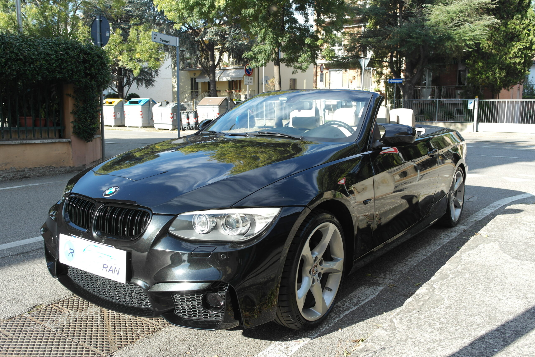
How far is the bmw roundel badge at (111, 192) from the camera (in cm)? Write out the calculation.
Endpoints: (103, 195), (118, 187)
Real span ≈ 8.8 cm
Span in pixels = √((118 − 103)² + (195 − 187)²) = 17 px
Focal length ≈ 450 px
Distance from the camera = focal length × real span / span in pixels = 450 × 8.8 / 17 = 232.9 cm
